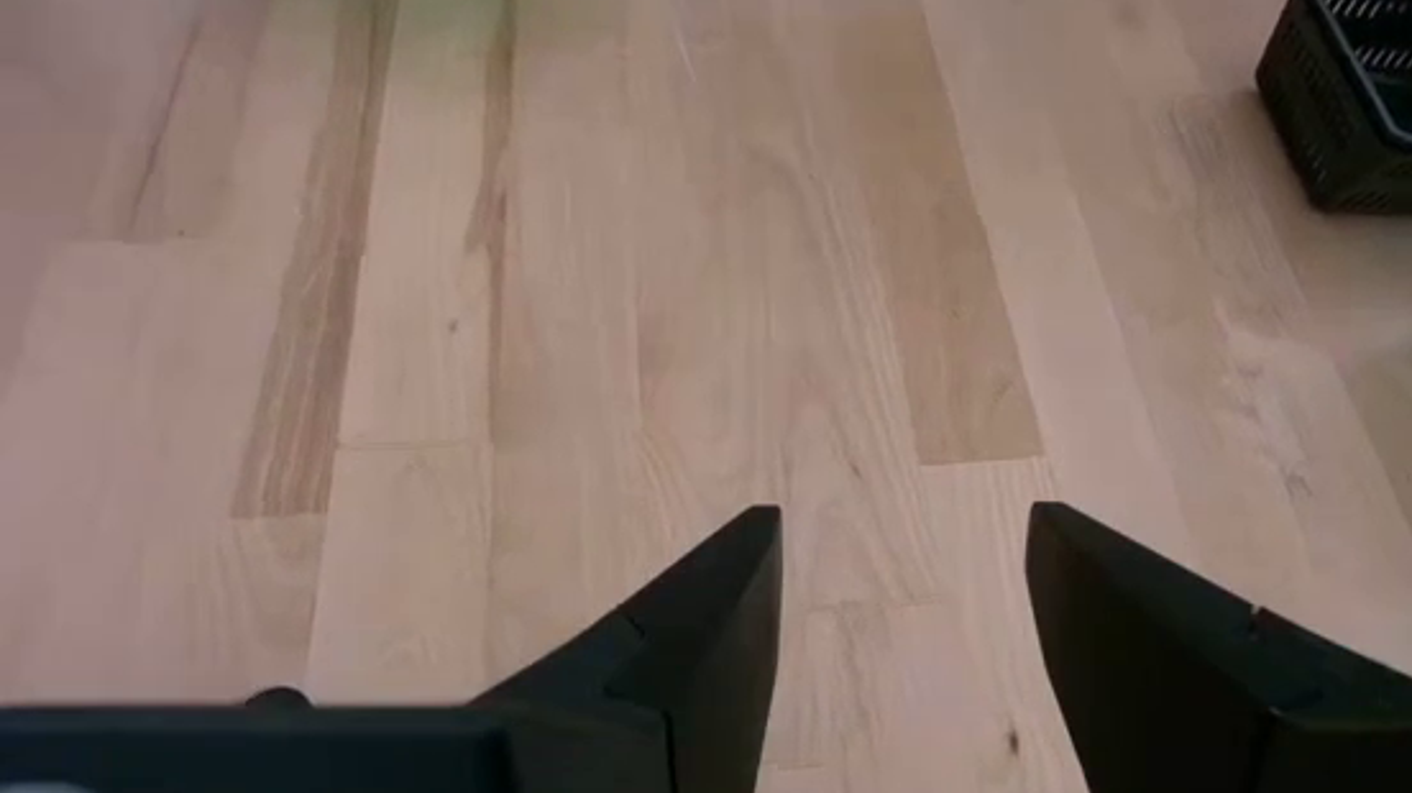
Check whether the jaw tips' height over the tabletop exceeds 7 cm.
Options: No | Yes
Yes
